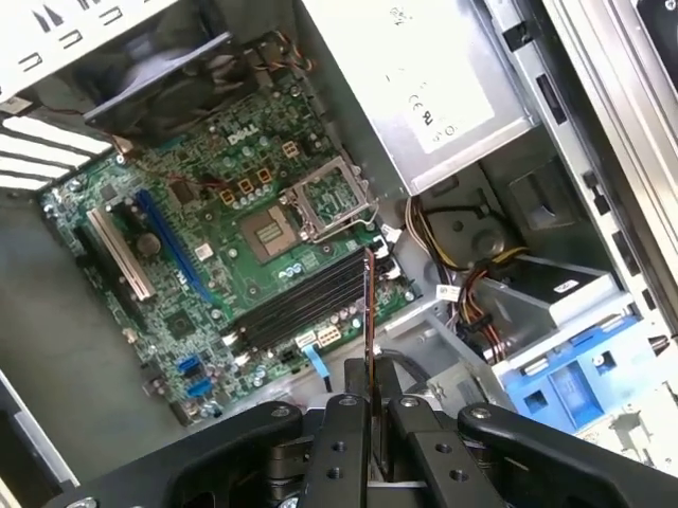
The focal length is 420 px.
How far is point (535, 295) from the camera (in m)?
0.259
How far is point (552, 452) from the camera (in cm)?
8.9
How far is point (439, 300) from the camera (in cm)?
38.5
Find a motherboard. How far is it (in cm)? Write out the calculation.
Position in the image: (219, 240)
Edges: (113, 314), (359, 174)
Size in pixels = sqrt((359 - 113)^2 + (314 - 174)^2) = 283 px
Actual size ≈ 25.0 cm
Depth = focal length * actual size / size in pixels = 420 * 25.0 / 283 = 37.1 cm
